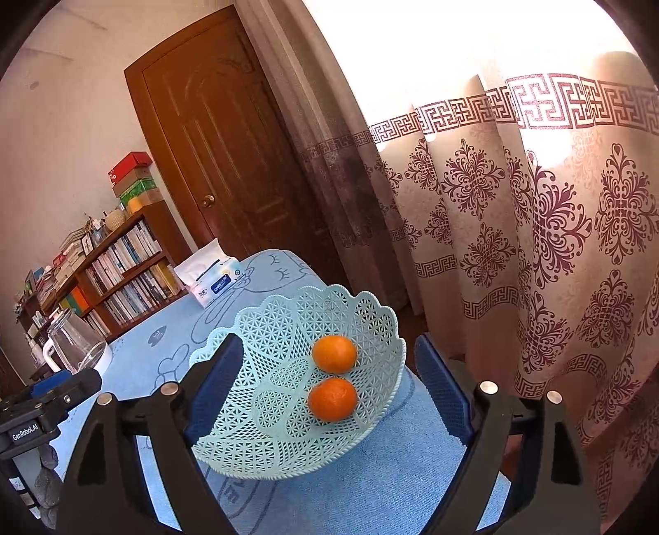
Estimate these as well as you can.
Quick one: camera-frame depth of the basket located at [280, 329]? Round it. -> Roughly 0.29 m.
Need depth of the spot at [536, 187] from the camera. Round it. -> 0.18 m or so.
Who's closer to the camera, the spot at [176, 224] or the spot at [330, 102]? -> The spot at [330, 102] sits closer.
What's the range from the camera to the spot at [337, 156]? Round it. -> About 0.89 m from the camera.
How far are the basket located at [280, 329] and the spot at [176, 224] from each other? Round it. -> Somewhere around 1.37 m.
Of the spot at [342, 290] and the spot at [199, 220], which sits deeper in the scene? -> It's the spot at [199, 220].
